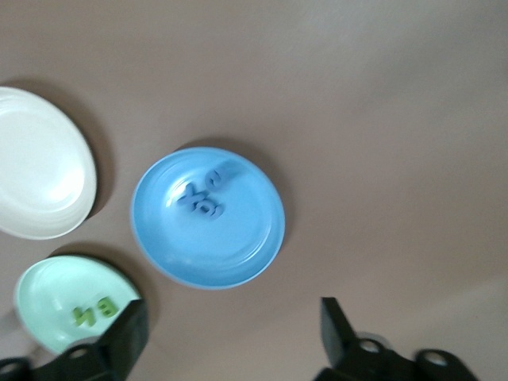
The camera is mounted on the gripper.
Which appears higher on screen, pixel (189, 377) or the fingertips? In the camera image, the fingertips appear higher than pixel (189, 377).
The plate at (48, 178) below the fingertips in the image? No.
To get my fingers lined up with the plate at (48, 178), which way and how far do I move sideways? I need to move sideways to line up with the plate at (48, 178), and the move is 10.9 inches left.
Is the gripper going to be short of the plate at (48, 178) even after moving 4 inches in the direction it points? yes
